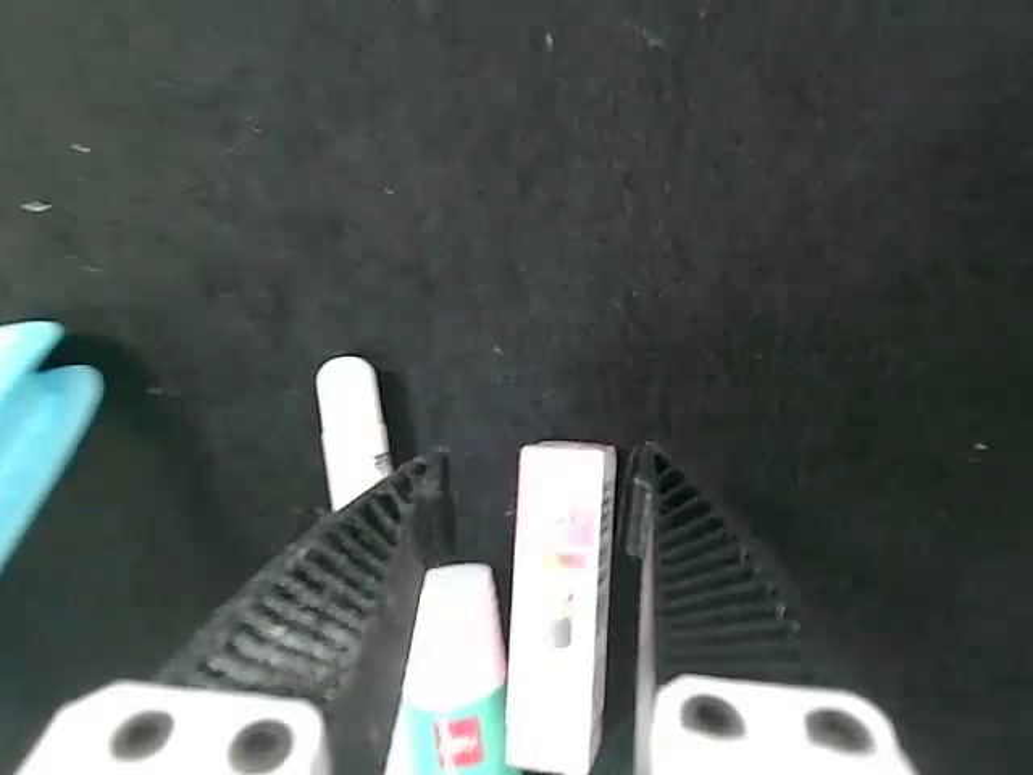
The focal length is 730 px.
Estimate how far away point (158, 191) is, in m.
0.187
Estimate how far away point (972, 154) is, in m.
0.133
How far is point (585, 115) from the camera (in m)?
0.154
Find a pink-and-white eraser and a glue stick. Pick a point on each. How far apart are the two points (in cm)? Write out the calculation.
Pink-and-white eraser: at (560, 596), depth ≈ 13.9 cm
Glue stick: at (452, 685), depth ≈ 14.5 cm
Gap across the image ≈ 2.8 cm
Depth gap = 14.5 - 13.9 = 0.6 cm
Straight-line distance = √(gap across the image² + depth gap²) = √(2.8² + 0.6²) = 2.9 cm
